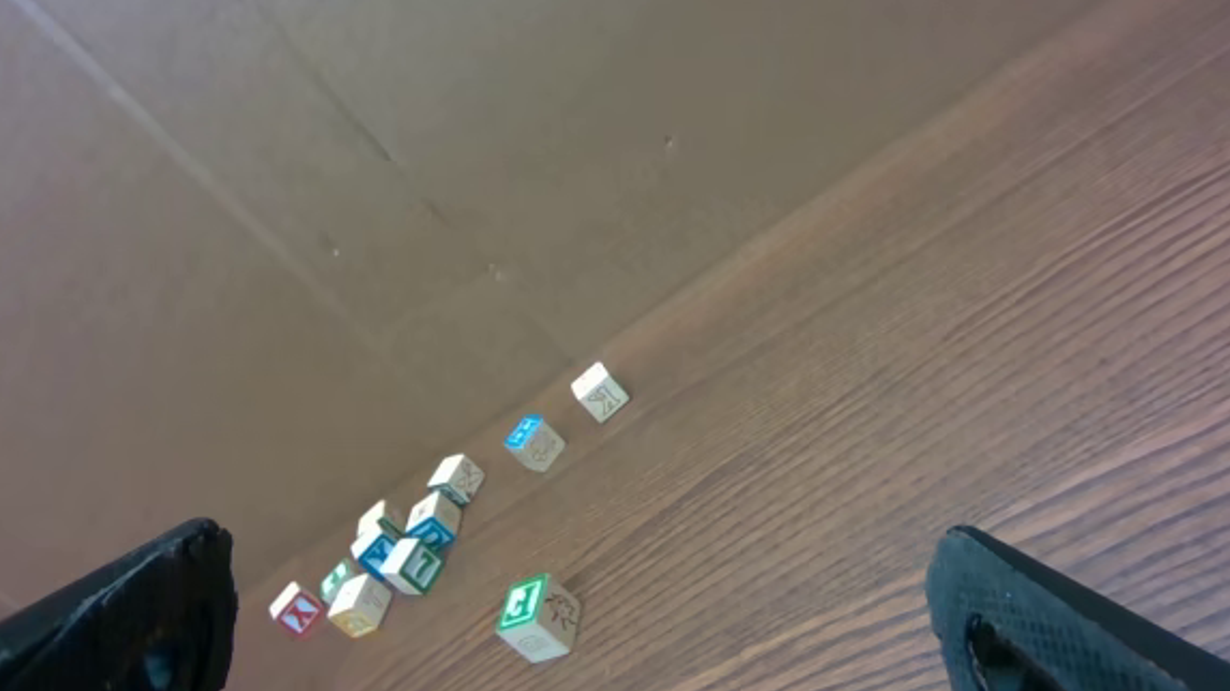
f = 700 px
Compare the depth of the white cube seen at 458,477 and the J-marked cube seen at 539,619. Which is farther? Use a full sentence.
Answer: Depth comparison of the white cube seen at 458,477 and the J-marked cube seen at 539,619: the farther is the white cube.
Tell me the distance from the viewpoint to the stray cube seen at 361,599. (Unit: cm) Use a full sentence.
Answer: In camera coordinates, the stray cube seen at 361,599 has a depth of 52.1 centimetres.
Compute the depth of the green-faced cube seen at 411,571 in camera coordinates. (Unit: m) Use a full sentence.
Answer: The distance between the lens and the green-faced cube seen at 411,571 is 0.513 metres.
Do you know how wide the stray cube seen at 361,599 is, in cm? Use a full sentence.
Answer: The width of the stray cube seen at 361,599 is 3.9 centimetres.
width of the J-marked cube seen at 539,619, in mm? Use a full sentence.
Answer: The width across the J-marked cube seen at 539,619 works out to 44 millimetres.
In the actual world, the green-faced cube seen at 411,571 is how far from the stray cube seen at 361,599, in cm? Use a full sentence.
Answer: The stray cube seen at 361,599 lies at a distance from the green-faced cube seen at 411,571 of about 4.7 centimetres.
